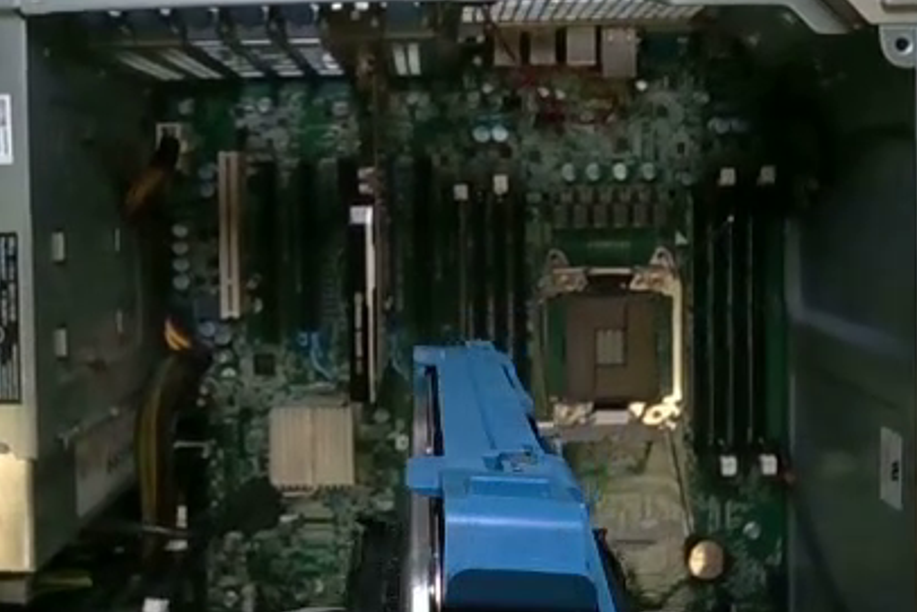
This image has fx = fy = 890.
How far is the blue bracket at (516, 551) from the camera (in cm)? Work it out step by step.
Actual size ≈ 1.8 cm
Opposite edges: (442, 561), (594, 542)
Size in pixels = √((594 − 442)² + (561 − 542)²) = 153 px
Depth = focal length × actual size / size in pixels = 890 × 1.8 / 153 = 10.5 cm
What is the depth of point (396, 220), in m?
0.469
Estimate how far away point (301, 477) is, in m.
0.470
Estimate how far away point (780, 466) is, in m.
0.454
